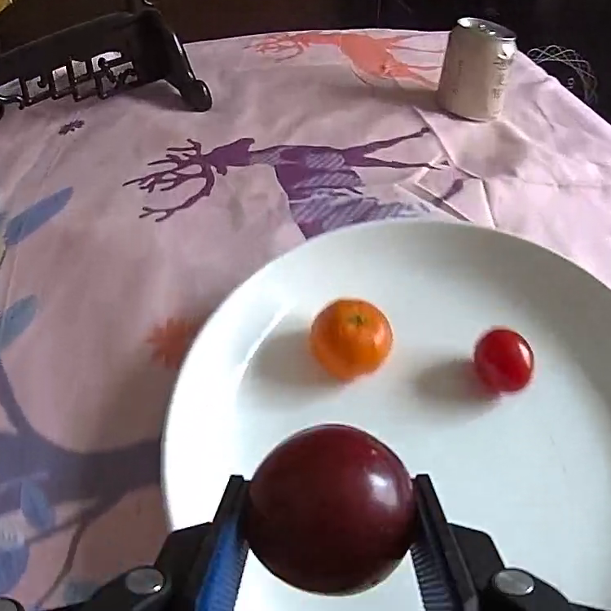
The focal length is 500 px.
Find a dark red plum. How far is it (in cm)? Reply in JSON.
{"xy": [328, 507], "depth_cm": 9.9}
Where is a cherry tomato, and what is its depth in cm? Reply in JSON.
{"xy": [503, 360], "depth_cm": 22.6}
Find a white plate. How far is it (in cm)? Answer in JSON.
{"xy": [586, 494], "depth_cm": 21.2}
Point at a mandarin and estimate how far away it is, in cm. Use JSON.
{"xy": [350, 338], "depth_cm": 22.1}
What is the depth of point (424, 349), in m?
0.252
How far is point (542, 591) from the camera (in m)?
0.073
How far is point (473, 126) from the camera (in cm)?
40.3
